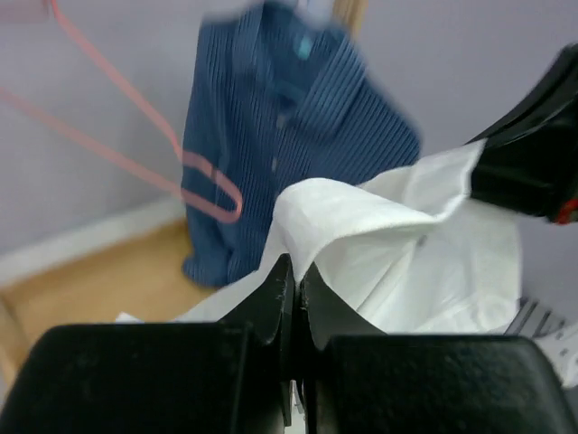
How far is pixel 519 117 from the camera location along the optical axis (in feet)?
0.770

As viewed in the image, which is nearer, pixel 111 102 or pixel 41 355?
pixel 41 355

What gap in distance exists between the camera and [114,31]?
0.578m

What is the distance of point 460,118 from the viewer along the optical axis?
2.511 feet

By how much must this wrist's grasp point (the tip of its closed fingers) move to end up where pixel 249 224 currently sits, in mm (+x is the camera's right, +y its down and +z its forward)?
(-86, -5, 536)

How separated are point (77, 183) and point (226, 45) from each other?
41.2cm

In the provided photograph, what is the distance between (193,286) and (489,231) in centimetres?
56.6

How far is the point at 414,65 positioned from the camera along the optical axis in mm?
793

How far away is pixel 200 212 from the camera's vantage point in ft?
2.238

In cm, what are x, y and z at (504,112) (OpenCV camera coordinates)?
(42.2, -21.0, 69.8)

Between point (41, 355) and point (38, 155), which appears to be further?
point (38, 155)

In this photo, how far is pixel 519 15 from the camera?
62.1 cm

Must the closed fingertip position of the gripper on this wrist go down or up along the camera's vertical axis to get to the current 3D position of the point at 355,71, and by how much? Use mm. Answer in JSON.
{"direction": "up", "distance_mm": 187}

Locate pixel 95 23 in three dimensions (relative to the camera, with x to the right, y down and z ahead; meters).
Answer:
(-0.315, -0.308, 0.553)

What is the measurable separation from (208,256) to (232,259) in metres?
0.059

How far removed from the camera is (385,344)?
1.32 inches

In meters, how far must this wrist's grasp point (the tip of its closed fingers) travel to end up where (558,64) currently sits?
0.220

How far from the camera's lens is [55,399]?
0.101ft

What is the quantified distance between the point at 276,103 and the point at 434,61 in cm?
45.8

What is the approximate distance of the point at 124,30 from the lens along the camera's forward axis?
1.930ft

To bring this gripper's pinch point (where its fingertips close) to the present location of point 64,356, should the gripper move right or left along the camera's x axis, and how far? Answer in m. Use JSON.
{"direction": "left", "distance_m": 0.023}

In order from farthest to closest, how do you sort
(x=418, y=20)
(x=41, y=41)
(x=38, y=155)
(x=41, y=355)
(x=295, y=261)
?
(x=418, y=20), (x=38, y=155), (x=41, y=41), (x=295, y=261), (x=41, y=355)

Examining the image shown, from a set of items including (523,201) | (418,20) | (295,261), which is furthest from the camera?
(418,20)

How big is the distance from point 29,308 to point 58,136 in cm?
29.6

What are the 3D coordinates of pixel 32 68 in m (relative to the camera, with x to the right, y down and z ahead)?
(-0.398, -0.227, 0.531)

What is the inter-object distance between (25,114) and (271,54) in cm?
41.2

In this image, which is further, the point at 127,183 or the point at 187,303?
the point at 127,183
